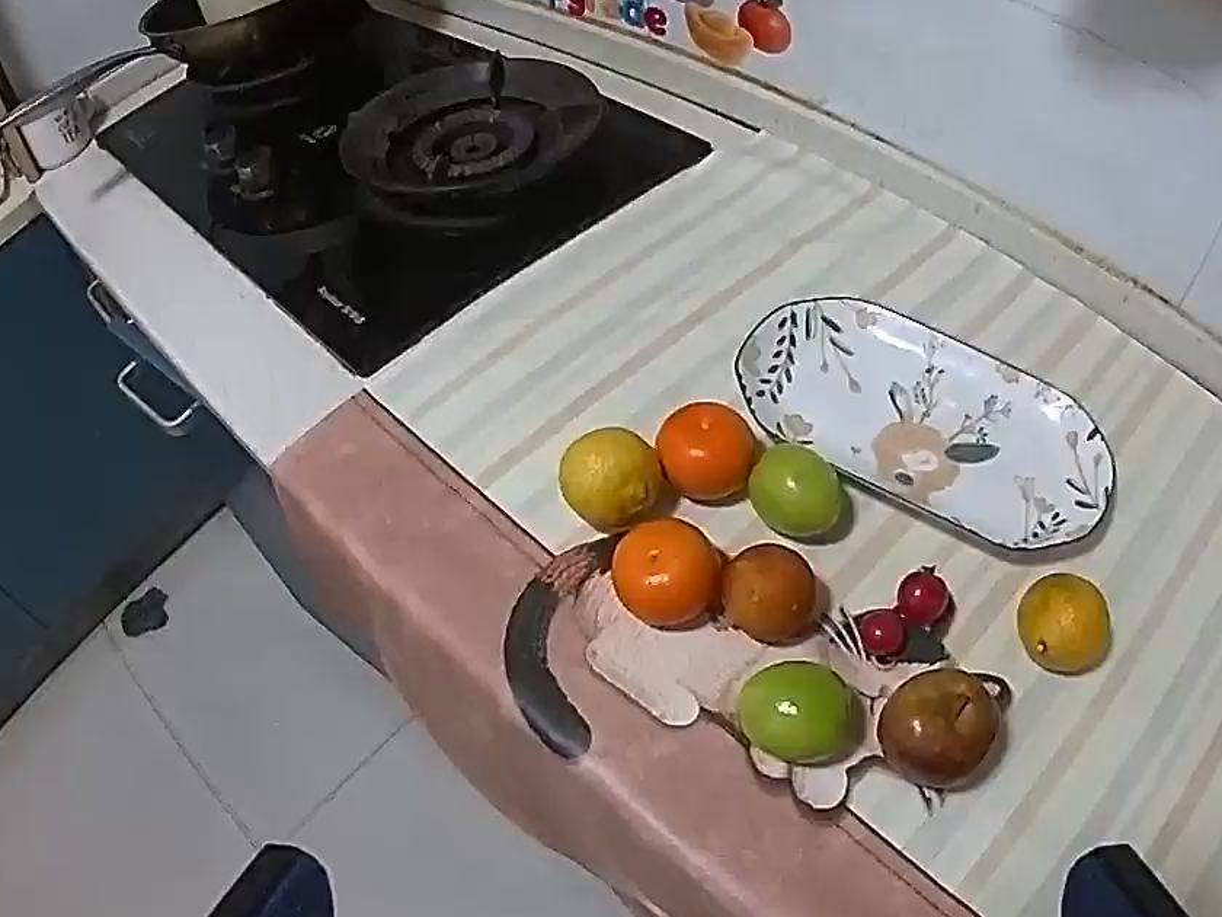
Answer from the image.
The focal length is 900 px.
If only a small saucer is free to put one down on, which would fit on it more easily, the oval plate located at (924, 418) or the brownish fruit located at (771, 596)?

The brownish fruit.

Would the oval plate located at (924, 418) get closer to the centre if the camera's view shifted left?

No.

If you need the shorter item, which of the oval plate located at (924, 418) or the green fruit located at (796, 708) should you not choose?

The oval plate.

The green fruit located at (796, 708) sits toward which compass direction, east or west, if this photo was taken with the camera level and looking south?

West.

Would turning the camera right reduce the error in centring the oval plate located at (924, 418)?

Yes.

